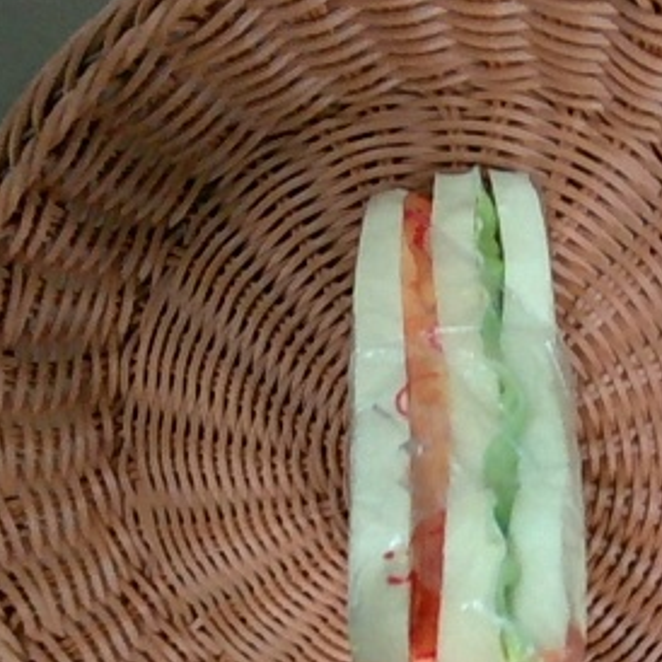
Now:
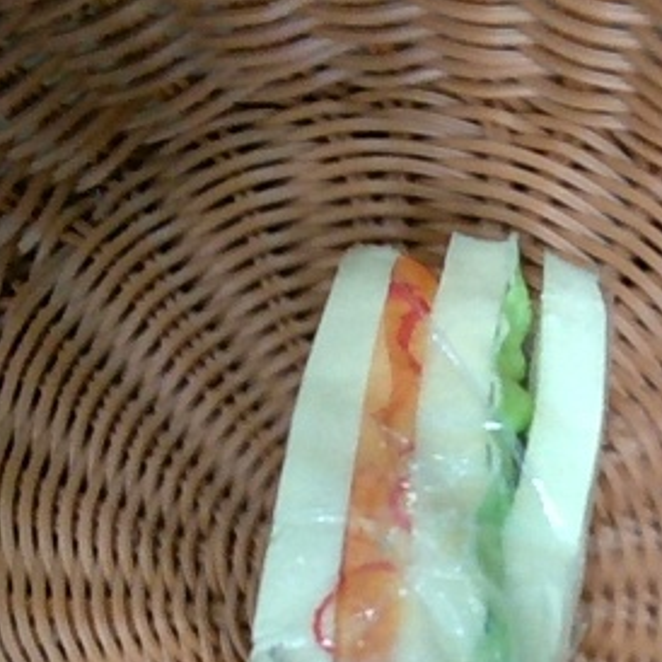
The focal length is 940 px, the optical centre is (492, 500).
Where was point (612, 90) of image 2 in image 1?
[522, 61]
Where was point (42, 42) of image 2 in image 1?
[127, 130]
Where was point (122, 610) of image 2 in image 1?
[259, 519]
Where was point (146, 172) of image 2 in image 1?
[213, 202]
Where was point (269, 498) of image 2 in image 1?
[343, 410]
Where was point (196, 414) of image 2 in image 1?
[282, 366]
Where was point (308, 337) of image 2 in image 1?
[347, 287]
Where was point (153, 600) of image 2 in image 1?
[279, 508]
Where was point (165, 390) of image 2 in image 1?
[257, 354]
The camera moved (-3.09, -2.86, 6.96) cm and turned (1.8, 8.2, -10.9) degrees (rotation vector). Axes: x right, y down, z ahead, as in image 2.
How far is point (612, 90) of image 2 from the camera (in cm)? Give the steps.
In image 1: (522, 61)
Lens distortion: small
Without the rotation = (522, 61) rotated by (-1.8, -8.2, 10.9) degrees = (467, 97)
Disparity in x = 467 - 612 = -145 px
Pixels from centre = 467 - 492 = -25 px
Depth = (focal length * move right - pixels from centre * move ahead) / disparity = (940 * (-3.09) - (-25) * 6.96) / (-145) = (-2904.6 - (-174)) / (-145) = -2730.6 / (-145) = 18.8 cm
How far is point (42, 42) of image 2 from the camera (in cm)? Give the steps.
In image 1: (127, 130)
Lens distortion: small
Without the rotation = (127, 130) rotated by (-1.8, -8.2, 10.9) degrees = (49, 63)
Disparity in y = 63 - 42 = 21 px
Pixels from centre = 63 - 500 = -437 px
Depth = (focal length * move down - pixels from centre * move ahead) / disparity = (940 * (-2.86) - (-437) * 6.96) / 21 = (-2688.4 - (-3041.52)) / 21 = 353.12 / 21 = 16.8 cm
